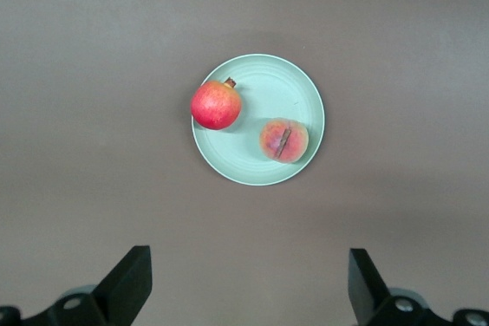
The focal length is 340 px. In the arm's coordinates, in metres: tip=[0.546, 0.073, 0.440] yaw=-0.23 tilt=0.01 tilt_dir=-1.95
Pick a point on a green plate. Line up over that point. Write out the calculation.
Green plate: at (274, 88)
Where the gripper would land: (266, 139)
Offset right in the picture ~ 0.014 m
Offset up in the picture ~ 0.082 m
Picture right, in the arm's axes = (cos(yaw), sin(yaw)) = (cos(-0.23), sin(-0.23)) = (0.974, -0.228)
Picture up, in the arm's axes = (-sin(yaw), cos(yaw)) = (0.228, 0.974)
Move = offset right * picture right + offset up * picture up = 0.014 * (0.974, -0.228) + 0.082 * (0.228, 0.974) = (0.032, 0.077) m
Target = tip + move = (0.546, 0.073) + (0.032, 0.077) = (0.578, 0.150) m
Length of the move = sqrt(0.032**2 + 0.077**2) = 0.083 m
Lined up before moving (within 0.02 m)? 0.083 >= 0.02, so no
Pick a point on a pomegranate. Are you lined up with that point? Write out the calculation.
Pomegranate: at (216, 105)
Where the gripper would land: (266, 139)
Offset right in the picture ~ -0.078 m
Offset up in the picture ~ 0.057 m
Picture right, in the arm's axes = (cos(yaw), sin(yaw)) = (cos(-0.23), sin(-0.23)) = (0.974, -0.228)
Picture up, in the arm's axes = (-sin(yaw), cos(yaw)) = (0.228, 0.974)
Move = offset right * picture right + offset up * picture up = -0.078 * (0.974, -0.228) + 0.057 * (0.228, 0.974) = (-0.063, 0.073) m
Target = tip + move = (0.546, 0.073) + (-0.063, 0.073) = (0.483, 0.146) m
Length of the move = sqrt((-0.063)**2 + 0.073**2) = 0.096 m
Lined up (within 0.02 m)? 0.096 >= 0.02, so no
